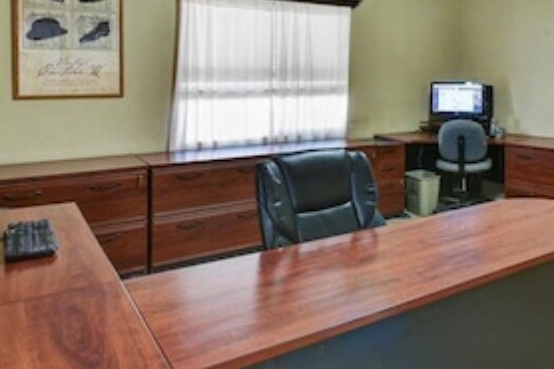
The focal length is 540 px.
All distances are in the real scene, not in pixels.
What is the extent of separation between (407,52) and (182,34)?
2.33m

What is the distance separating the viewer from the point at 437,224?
219 centimetres

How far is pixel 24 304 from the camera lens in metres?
1.71

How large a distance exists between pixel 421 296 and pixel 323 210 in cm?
91

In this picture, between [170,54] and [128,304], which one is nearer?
[128,304]

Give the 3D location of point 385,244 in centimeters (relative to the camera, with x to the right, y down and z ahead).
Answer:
(41, 22, 200)

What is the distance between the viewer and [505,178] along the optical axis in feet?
15.2

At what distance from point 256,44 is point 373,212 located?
270 cm

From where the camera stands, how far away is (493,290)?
1780 mm

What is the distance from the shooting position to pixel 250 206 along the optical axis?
4.31m

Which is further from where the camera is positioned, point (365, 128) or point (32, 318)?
point (365, 128)

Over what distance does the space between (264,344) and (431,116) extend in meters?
4.54

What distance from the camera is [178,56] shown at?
4452 millimetres

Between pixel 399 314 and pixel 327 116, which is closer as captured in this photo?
pixel 399 314

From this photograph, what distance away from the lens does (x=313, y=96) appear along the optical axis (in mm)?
5011

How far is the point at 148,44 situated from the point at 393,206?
8.02ft

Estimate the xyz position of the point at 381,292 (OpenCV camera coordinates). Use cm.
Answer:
(31, 30, 157)

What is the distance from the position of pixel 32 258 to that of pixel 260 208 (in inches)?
30.3

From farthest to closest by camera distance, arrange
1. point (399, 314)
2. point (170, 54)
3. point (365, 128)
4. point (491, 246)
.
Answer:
point (365, 128), point (170, 54), point (491, 246), point (399, 314)

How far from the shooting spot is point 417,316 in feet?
5.41

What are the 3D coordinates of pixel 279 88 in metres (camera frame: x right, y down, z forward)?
(0.05, -0.86, 4.86)

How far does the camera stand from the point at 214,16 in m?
4.53

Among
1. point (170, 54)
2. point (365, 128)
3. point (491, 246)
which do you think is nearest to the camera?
point (491, 246)
